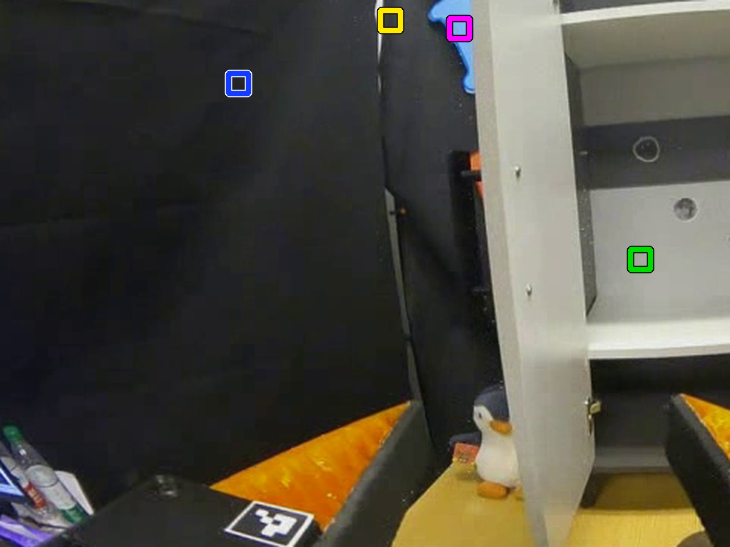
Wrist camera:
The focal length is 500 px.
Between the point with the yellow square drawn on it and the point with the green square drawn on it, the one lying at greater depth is the point with the yellow square drawn on it.
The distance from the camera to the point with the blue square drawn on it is 0.847m.
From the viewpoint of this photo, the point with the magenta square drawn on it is 0.965m away.
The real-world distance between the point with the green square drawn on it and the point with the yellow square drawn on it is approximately 0.865m.
